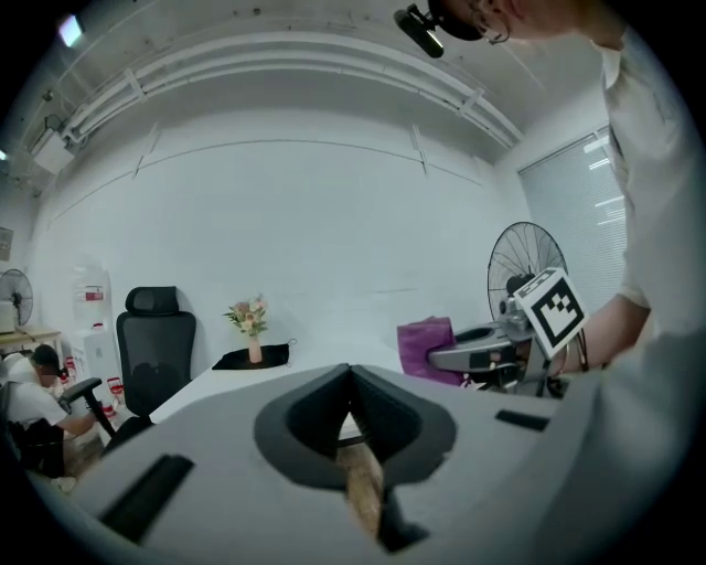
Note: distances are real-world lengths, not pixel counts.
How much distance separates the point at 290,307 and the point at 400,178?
126.4cm

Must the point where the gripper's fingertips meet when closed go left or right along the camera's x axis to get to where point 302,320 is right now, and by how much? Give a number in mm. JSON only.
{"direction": "left", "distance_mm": 293}

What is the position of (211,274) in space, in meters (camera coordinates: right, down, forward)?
(-0.815, -0.048, 0.786)

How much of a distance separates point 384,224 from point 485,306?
125.1 centimetres

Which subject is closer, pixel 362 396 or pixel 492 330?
pixel 362 396

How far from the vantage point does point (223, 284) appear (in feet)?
2.636

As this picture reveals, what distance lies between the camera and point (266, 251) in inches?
34.81

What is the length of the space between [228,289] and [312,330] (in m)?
0.534

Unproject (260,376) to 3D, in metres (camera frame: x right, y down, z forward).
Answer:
(-0.362, 0.372, 0.554)

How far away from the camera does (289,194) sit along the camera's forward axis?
946 millimetres

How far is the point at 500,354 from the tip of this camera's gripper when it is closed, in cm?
14.8

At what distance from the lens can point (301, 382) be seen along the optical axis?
79 millimetres

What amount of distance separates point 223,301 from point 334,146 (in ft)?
4.347

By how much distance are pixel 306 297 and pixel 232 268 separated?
46.2 centimetres

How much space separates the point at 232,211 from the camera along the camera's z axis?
2.760 ft

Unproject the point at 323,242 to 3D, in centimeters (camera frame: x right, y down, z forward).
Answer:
(-17.7, -24.4, 97.7)

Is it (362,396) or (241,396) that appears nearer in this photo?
(241,396)

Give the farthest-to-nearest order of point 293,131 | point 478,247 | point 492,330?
point 478,247
point 293,131
point 492,330

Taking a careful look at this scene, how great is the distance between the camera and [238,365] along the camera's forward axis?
613mm

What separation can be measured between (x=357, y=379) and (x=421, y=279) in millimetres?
1161

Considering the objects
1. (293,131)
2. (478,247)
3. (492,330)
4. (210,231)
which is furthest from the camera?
(478,247)

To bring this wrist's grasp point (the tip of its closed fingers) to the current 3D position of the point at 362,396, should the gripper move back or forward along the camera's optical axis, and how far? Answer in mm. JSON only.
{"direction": "back", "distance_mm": 21}

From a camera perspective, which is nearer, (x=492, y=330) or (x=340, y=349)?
(x=492, y=330)

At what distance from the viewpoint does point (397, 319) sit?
1.065 metres

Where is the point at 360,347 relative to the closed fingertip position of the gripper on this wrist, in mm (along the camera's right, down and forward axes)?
(33, 320, 812)

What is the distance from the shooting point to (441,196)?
129.3cm

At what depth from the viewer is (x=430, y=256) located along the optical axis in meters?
1.184
